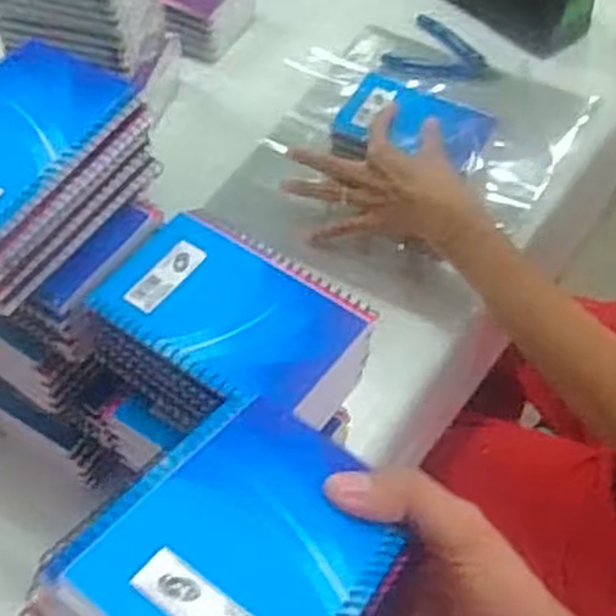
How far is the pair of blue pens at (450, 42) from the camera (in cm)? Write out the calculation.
Edges: (381, 60), (487, 60)
Actual size ≈ 11.1 cm
Size in pixels = 487 - 381 = 106 px
Focal length ≈ 900 px
Distance = focal length · actual size / size in pixels = 900 · 11.1 / 106 = 94.2 cm
